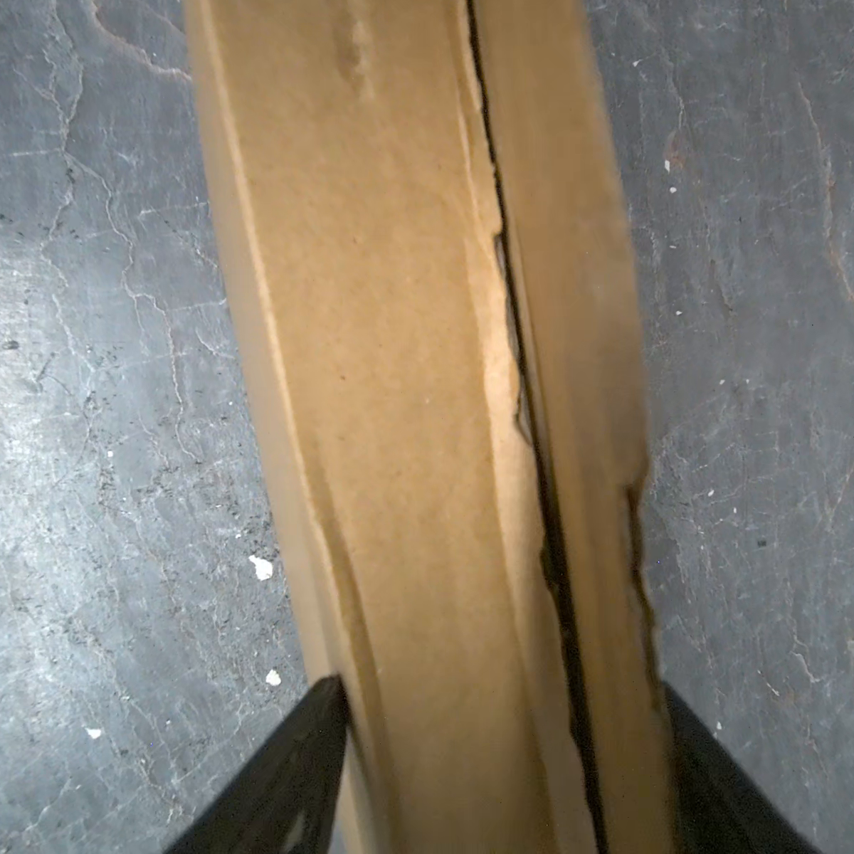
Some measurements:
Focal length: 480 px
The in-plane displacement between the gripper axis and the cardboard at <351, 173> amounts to 2.1 cm to the left and 8.7 cm up.
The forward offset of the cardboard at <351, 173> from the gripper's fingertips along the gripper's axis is 2.1 cm.
